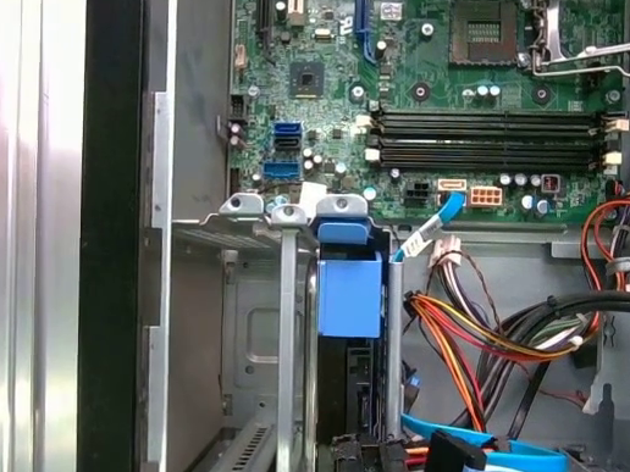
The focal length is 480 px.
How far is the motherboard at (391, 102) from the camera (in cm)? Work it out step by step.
Real size: about 24.1 cm
Opposite edges: (231, 101), (621, 104)
Size in the image = sqrt((621 - 231)^2 + (104 - 101)^2) = 390 px
Distance = focal length * real size / size in the image = 480 * 24.1 / 390 = 29.7 cm
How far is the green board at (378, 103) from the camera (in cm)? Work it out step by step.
Real size: about 23.0 cm
Opposite edges: (247, 103), (618, 103)
Size in the image = 618 - 247 = 371 px
Distance = focal length * real size / size in the image = 480 * 23.0 / 371 = 29.8 cm
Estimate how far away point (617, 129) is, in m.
0.279
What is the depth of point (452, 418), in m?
0.310
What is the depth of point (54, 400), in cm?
33.0
